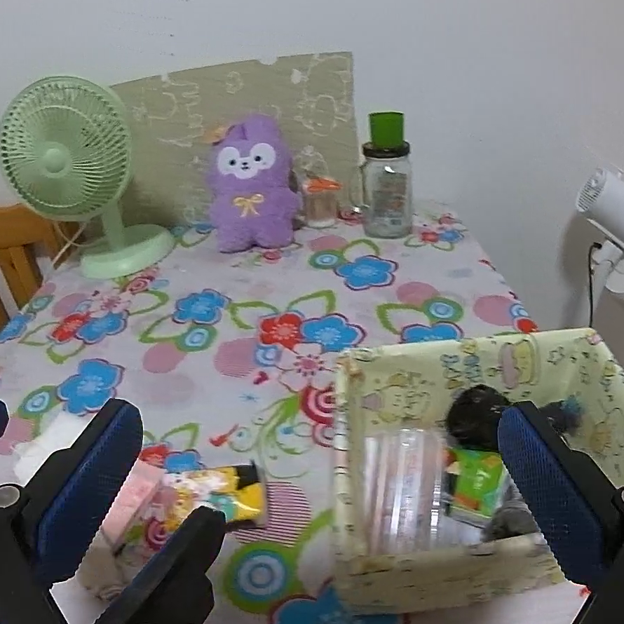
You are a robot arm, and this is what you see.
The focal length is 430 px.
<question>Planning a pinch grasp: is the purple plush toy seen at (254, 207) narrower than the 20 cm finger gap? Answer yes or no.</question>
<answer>Yes</answer>
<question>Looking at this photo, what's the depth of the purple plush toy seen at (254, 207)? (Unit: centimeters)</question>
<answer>63.0 cm</answer>
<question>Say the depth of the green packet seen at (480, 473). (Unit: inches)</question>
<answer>10.0 in</answer>
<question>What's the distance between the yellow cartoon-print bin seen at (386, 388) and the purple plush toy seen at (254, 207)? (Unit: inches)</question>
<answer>16.1 in</answer>
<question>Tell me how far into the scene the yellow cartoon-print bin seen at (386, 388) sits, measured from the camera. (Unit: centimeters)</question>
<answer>29.3 cm</answer>
